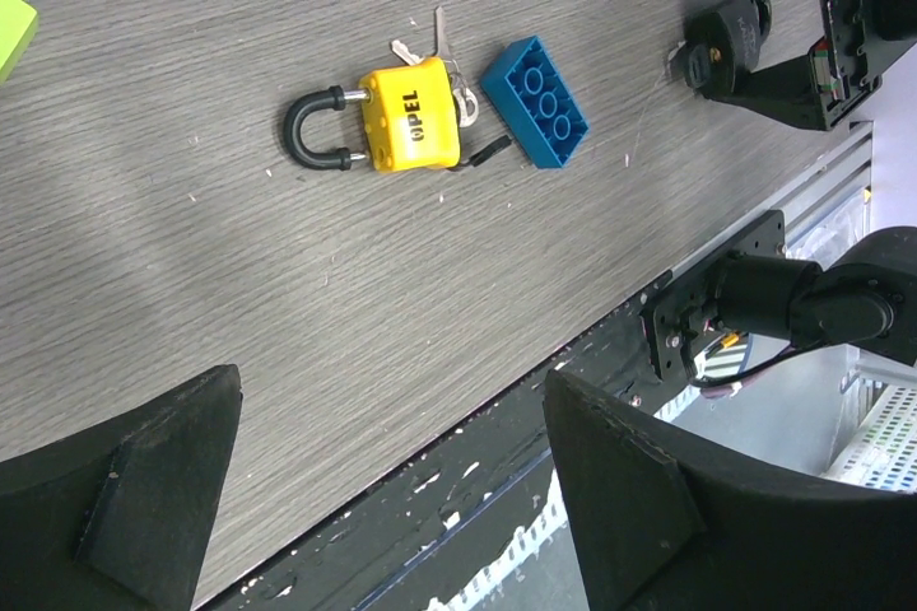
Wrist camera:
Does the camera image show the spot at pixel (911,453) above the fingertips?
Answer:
No.
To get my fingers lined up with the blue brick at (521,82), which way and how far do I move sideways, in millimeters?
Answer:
Roughly 66 millimeters right.
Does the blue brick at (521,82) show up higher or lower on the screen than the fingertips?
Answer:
In the image, the blue brick at (521,82) appears higher than the fingertips.
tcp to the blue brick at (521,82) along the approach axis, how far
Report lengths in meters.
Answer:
0.188 meters or so.
